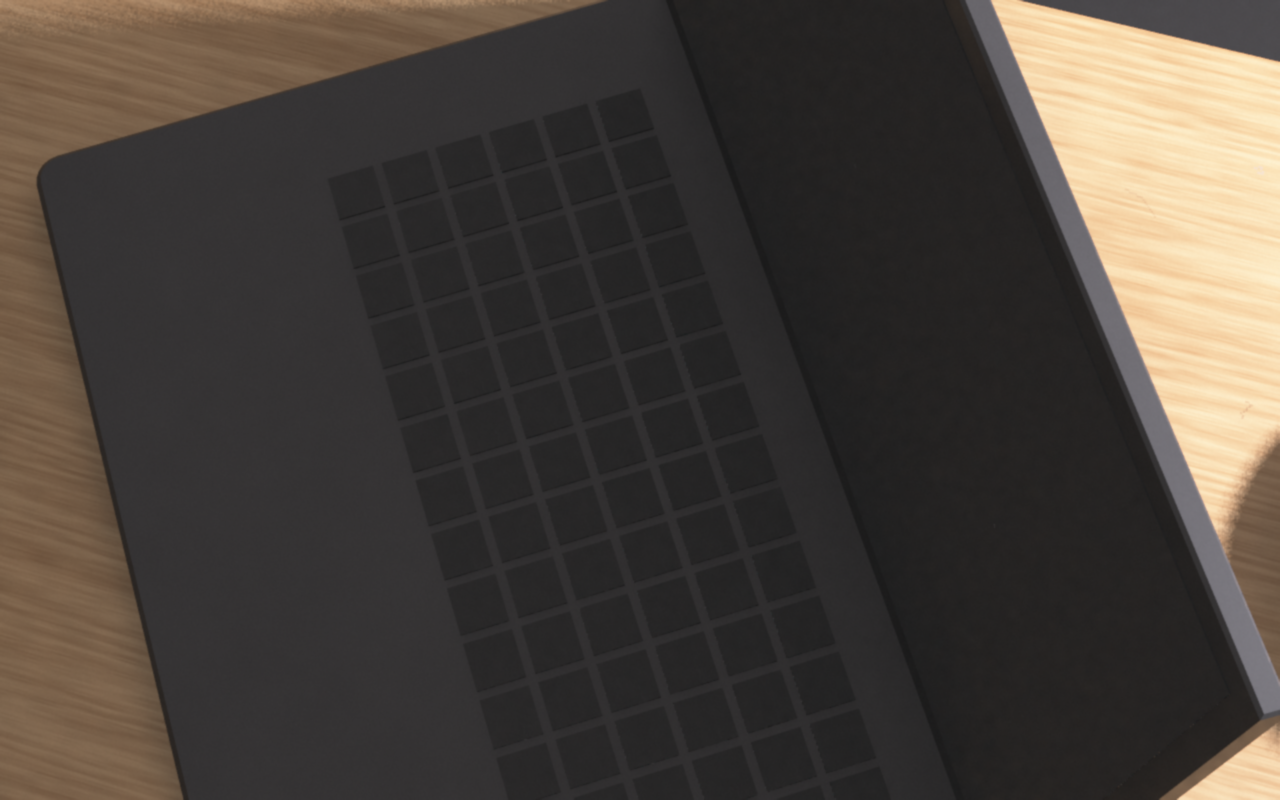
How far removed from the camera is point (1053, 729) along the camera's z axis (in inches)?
24.84

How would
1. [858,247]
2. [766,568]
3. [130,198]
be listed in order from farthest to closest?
[130,198]
[766,568]
[858,247]

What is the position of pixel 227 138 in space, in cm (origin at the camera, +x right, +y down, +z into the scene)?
(-14.1, -9.0, 81.0)

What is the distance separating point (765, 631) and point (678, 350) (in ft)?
0.326

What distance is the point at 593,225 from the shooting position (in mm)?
793

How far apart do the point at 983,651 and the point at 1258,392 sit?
16.9cm

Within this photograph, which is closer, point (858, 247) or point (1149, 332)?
point (858, 247)

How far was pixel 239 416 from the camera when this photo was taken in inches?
30.42

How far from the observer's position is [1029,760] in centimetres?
65.2

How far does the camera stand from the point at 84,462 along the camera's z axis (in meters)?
0.781

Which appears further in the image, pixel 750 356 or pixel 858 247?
pixel 750 356

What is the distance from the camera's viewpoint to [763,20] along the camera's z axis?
72.9cm

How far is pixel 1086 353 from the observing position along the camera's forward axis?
56.0 centimetres

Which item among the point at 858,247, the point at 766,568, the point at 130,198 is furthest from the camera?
the point at 130,198

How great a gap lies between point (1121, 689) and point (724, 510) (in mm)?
197

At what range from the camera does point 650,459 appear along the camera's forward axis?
0.762 meters

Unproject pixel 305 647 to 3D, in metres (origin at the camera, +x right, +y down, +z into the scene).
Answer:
(-0.105, 0.078, 0.743)

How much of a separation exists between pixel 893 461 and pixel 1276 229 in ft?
0.603

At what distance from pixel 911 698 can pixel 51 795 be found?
0.886 feet

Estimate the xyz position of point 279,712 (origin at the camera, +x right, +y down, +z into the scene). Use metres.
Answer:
(-0.112, 0.097, 0.736)

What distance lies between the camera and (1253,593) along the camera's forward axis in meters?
0.752

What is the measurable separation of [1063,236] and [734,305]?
0.757ft

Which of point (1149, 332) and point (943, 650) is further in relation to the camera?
point (1149, 332)
